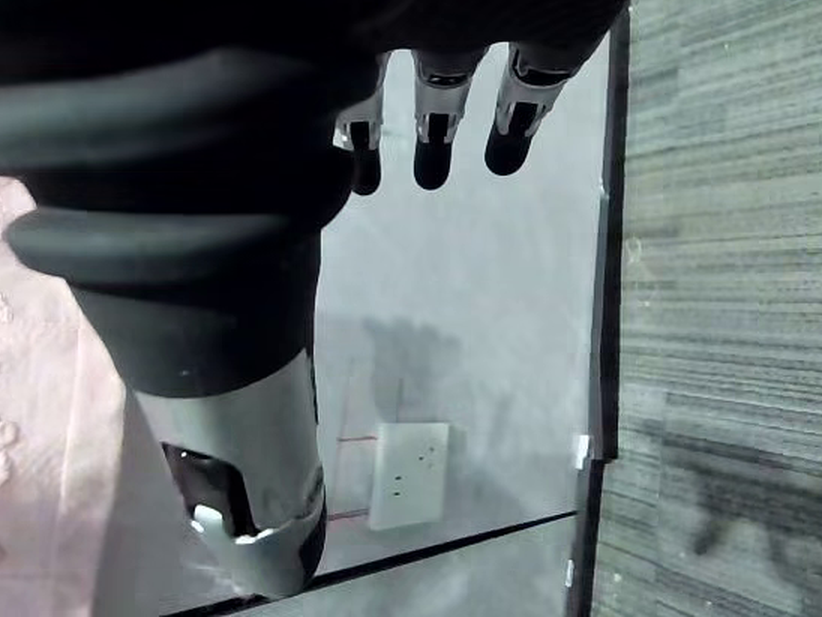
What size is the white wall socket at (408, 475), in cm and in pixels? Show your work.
Real span ≈ 8.5 cm
Edges: (405, 524), (412, 423)
Span in the image = √((412 - 405)² + (524 - 423)²) = 101 px
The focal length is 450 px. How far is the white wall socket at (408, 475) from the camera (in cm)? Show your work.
Depth = focal length · real span / span in the image = 450 · 8.5 / 101 = 37.9 cm
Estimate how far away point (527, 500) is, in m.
0.52
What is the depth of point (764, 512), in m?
0.48
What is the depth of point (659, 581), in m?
0.54
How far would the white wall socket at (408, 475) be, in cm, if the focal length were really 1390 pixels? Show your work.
Depth = focal length · real span / span in the image = 1390 · 8.5 / 101 = 117.0 cm
